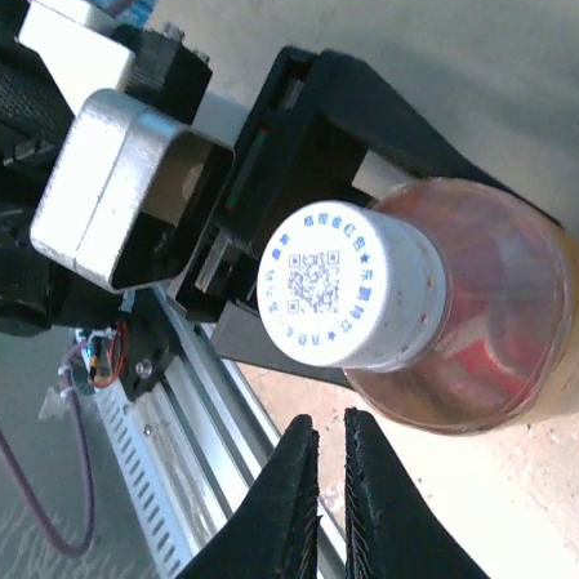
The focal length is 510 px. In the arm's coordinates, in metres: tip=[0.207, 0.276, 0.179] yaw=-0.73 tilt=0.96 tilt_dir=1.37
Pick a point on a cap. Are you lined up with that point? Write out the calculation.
Cap: at (344, 281)
Going straight down, the gripper lands at: (558, 427)
Gap right in the image ≈ 0.013 m, after correcting for the viewing angle (in raw pixels, the point is left of the landing spot)
Gap up in the image ≈ 0.025 m
Image right, in the arm's axes = (cos(yaw), sin(yaw)) = (cos(-0.73), sin(-0.73)) = (0.745, -0.667)
Image up, in the arm's axes = (-sin(yaw), cos(yaw)) = (0.667, 0.745)
Move = gap right × image right + gap up × image up = 0.013 × (0.745, -0.667) + 0.025 × (0.667, 0.745) = (0.026, 0.010) m
New position = tip + move = (0.207, 0.276) + (0.026, 0.010) = (0.233, 0.286) m
Distance to move = √(0.026² + 0.010²) = 0.028 m
Lined up (within 0.02 m)? 0.028 ≥ 0.02, so no
